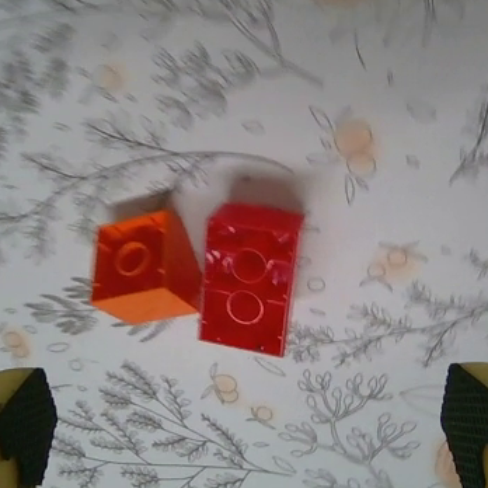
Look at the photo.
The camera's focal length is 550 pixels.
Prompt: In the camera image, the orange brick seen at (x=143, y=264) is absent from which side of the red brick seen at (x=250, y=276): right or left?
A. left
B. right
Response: B.

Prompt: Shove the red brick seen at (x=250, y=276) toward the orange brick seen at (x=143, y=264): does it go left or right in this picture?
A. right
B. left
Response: B.

